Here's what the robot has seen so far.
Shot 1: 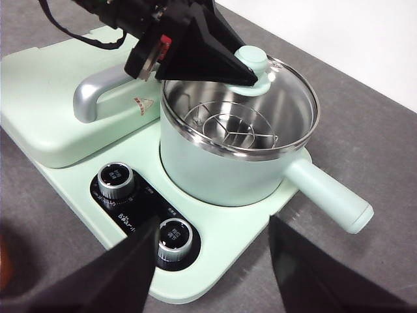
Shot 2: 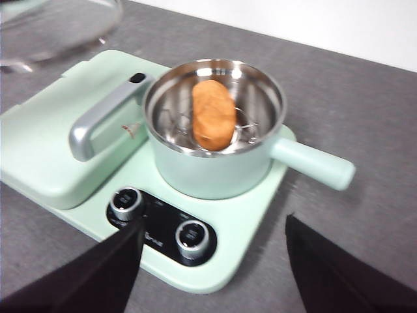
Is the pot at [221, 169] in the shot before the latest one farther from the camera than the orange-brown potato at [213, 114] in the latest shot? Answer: No.
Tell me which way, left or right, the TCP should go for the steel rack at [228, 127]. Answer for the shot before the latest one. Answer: right
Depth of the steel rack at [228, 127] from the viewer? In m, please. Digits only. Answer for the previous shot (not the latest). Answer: 0.349
